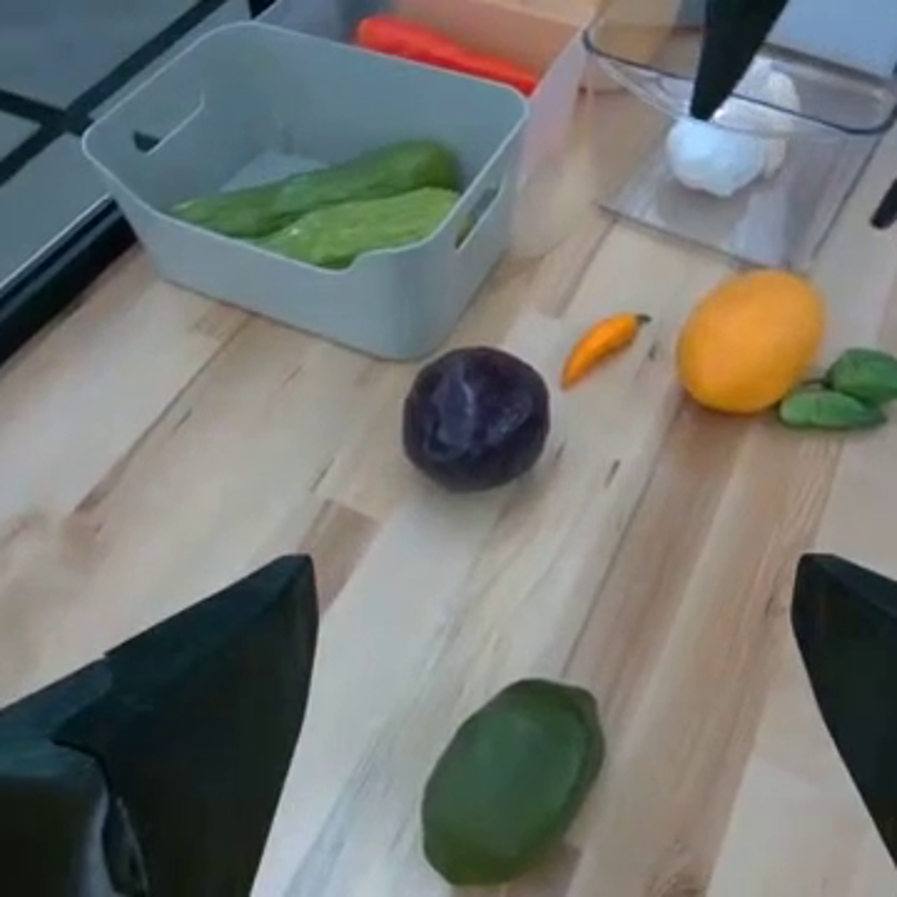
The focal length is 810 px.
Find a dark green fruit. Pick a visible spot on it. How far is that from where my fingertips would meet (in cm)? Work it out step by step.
Where the fingertips would meet: pixel (556, 597), depth ≈ 11.0 cm
Dark green fruit: pixel (514, 773), depth ≈ 26.3 cm
Forward = object depth - fingertip depth = 26.3 - 11.0 = 15.3 cm
Right of the fingertips ≈ 0.1 cm
Down from the fingertips ≈ 8.4 cm
Total distance = sqrt(forward^2 + right^2 + down^2) = sqrt(15.3^2 + 0.1^2 + 8.4^2) = 17.5 cm
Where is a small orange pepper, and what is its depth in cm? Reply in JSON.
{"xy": [614, 332], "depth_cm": 41.0}
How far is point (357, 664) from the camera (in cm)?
32.6
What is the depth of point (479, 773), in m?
0.263
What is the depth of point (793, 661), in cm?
32.4
